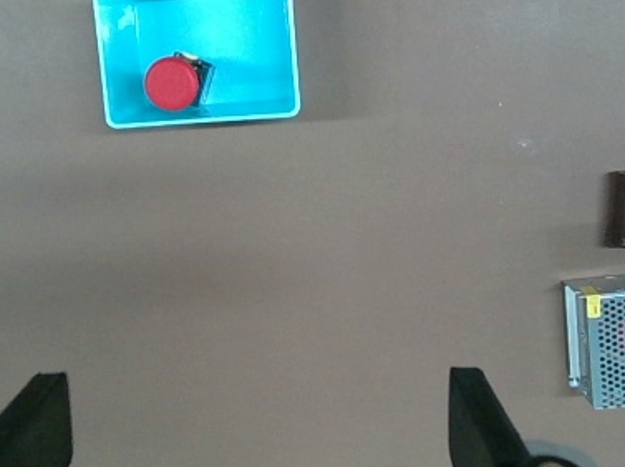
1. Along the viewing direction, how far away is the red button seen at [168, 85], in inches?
18.0in.
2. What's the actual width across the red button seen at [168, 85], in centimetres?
3.9cm.
